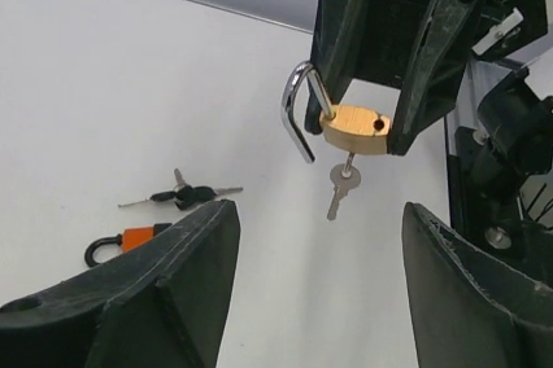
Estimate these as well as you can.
[request] Could you tell me the width of the brass padlock at 356,130?
[reply] approx. 0.019 metres
[request] Along its longest axis, how long is the brass padlock at 356,130?
[reply] approx. 0.028 metres
[request] How far into the scene is the brass padlock at 356,130, counting from the camera?
[reply] approx. 0.212 metres
